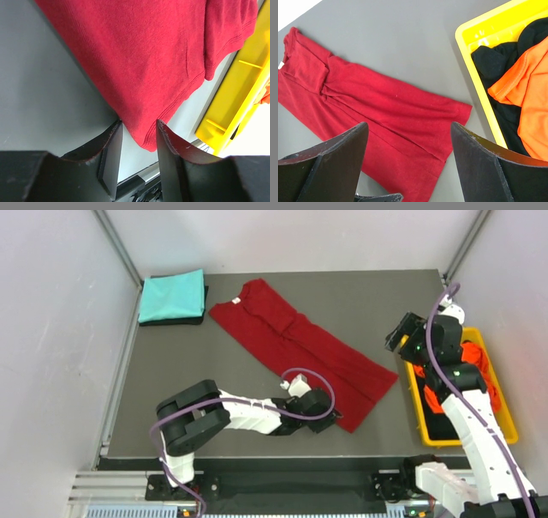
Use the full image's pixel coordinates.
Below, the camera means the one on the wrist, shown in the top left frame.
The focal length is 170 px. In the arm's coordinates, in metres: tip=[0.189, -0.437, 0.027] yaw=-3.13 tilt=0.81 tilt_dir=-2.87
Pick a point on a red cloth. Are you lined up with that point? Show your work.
Red cloth: at (147, 54)
Where the gripper would land if it went straight down: (134, 119)
Offset right in the picture: about 0.020 m
Offset up in the picture: about 0.056 m
Picture right, in the arm's axes = (cos(yaw), sin(yaw)) = (cos(-3.13), sin(-3.13)) = (-1.000, -0.012)
Picture up, in the arm's axes = (-sin(yaw), cos(yaw)) = (0.012, -1.000)
Move = offset right * picture right + offset up * picture up = 0.020 * (-1.000, -0.012) + 0.056 * (0.012, -1.000) = (-0.019, -0.056) m
Target = tip + move = (0.189, -0.437) + (-0.019, -0.056) = (0.170, -0.493) m
Distance to move = sqrt((-0.019)^2 + (-0.056)^2) = 0.059 m
Lined up (within 0.02 m)? 0.059 >= 0.02, so no
